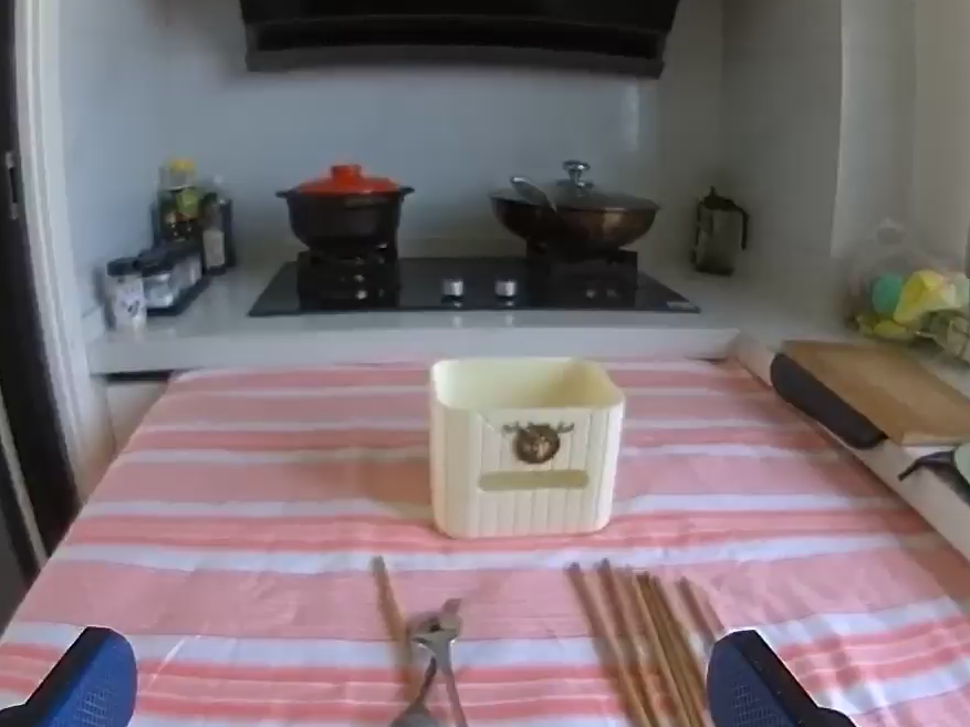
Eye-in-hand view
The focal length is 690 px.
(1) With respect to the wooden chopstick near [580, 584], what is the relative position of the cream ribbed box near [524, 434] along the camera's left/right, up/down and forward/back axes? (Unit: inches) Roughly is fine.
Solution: left 2, then up 5, then forward 1
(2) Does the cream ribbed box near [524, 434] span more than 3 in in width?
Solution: yes
